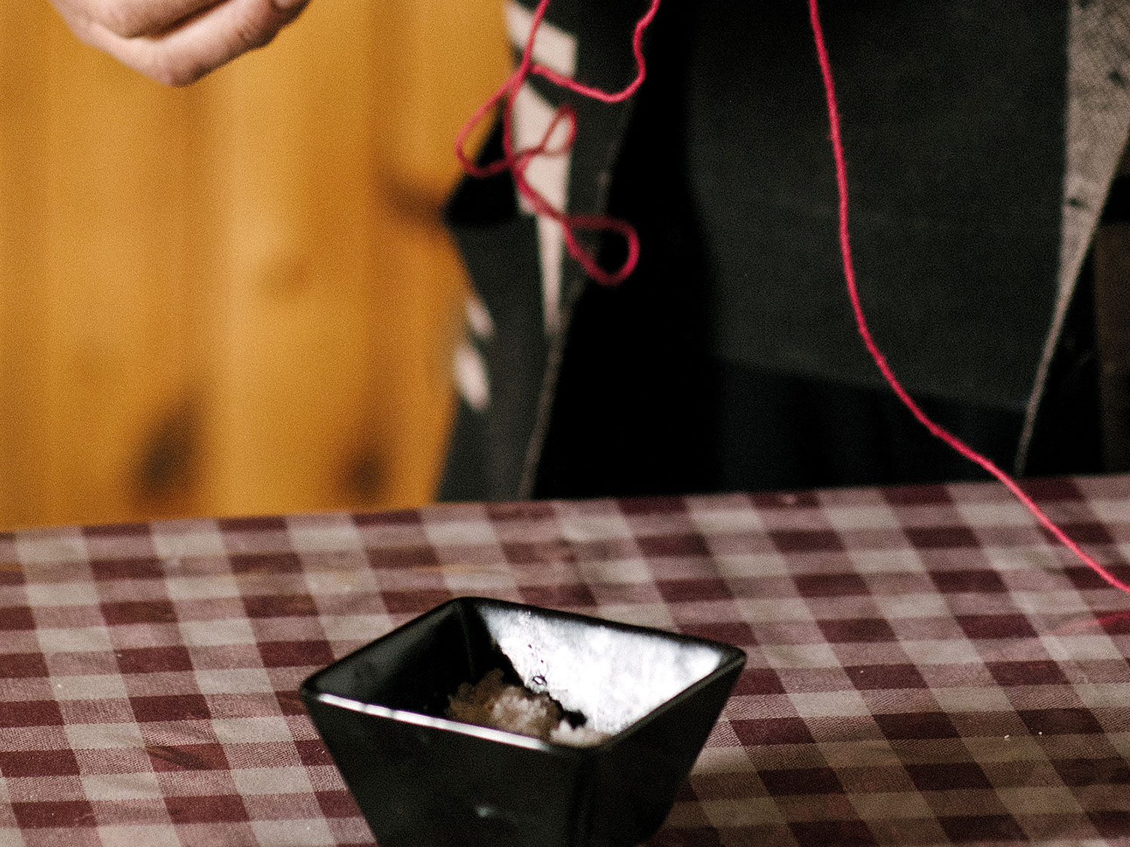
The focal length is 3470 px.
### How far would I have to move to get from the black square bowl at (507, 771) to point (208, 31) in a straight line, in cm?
33.0 centimetres.

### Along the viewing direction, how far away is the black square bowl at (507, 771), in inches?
33.0 inches.

